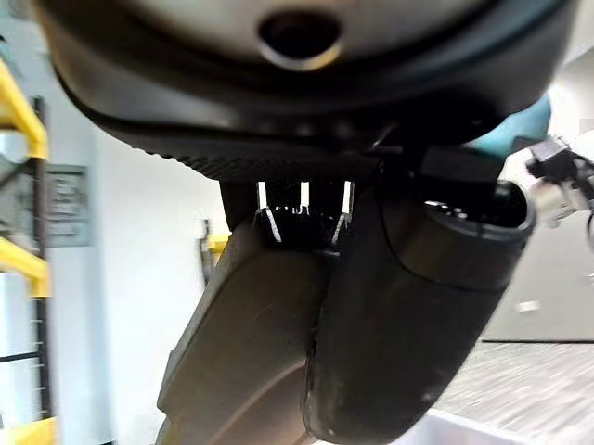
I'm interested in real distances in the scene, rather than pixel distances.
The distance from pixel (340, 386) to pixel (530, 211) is 7.1cm.
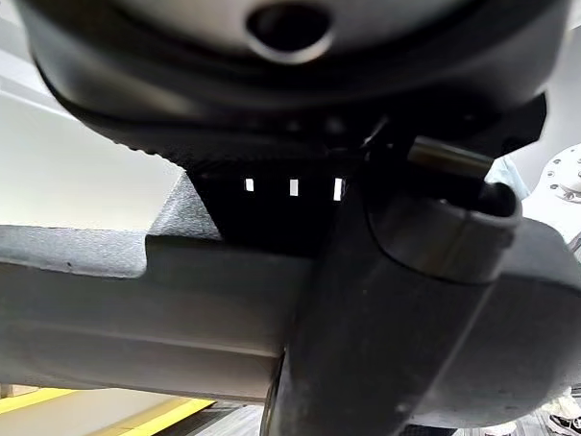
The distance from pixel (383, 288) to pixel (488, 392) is 5.9cm.
